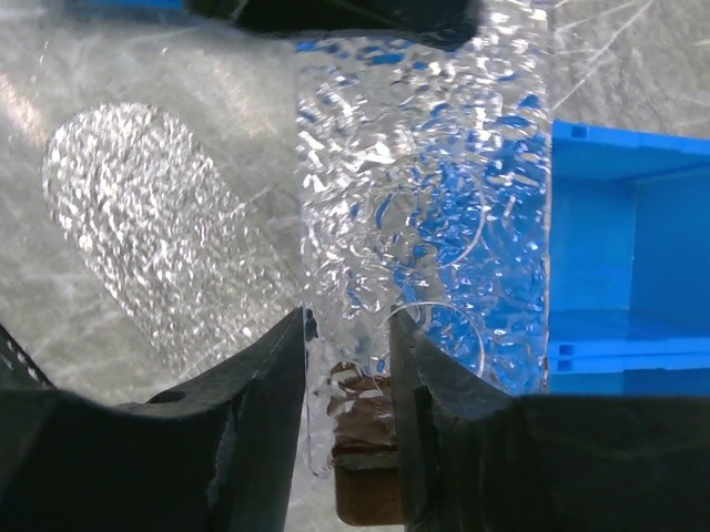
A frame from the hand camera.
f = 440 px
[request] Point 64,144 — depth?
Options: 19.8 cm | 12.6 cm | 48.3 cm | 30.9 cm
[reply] 30.9 cm
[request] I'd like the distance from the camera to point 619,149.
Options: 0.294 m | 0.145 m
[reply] 0.294 m
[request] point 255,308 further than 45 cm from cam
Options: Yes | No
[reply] No
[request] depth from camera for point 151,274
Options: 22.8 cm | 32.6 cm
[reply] 32.6 cm
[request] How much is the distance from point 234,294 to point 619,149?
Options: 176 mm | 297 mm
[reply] 297 mm
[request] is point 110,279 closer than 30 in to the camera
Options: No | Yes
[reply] Yes
